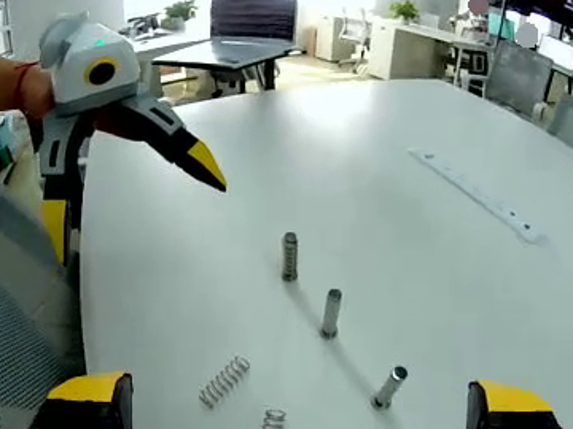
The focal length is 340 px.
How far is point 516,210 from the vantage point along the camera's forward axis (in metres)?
0.464

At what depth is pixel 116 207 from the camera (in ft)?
1.494

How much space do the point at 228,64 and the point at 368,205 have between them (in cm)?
52.2

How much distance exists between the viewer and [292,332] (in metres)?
0.302

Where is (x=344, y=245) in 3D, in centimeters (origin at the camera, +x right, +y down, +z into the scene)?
(6.9, 3.7, 39.8)

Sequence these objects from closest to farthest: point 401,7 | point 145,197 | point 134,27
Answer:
point 145,197 → point 134,27 → point 401,7

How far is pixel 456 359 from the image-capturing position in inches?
10.63

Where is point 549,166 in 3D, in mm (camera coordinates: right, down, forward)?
(618, -119, 613)

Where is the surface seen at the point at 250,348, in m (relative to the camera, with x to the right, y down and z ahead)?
(-0.033, 0.121, 0.287)

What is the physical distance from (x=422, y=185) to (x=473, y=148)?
0.806ft

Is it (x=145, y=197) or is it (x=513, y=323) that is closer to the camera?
(x=513, y=323)

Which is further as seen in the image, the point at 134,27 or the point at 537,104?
the point at 134,27

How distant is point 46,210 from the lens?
0.218 meters

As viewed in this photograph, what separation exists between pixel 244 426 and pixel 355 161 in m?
0.454

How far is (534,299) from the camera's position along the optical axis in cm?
32.0

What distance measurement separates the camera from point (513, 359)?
0.261 meters

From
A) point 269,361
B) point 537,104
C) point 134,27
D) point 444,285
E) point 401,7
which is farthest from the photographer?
point 401,7

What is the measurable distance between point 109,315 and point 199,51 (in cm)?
84.0

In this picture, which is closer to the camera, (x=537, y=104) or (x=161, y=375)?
(x=161, y=375)

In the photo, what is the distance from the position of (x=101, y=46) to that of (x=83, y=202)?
13.19 inches

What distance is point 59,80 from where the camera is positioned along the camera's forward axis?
20.2 centimetres

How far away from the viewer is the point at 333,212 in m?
0.450

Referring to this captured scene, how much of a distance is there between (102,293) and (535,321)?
0.490m
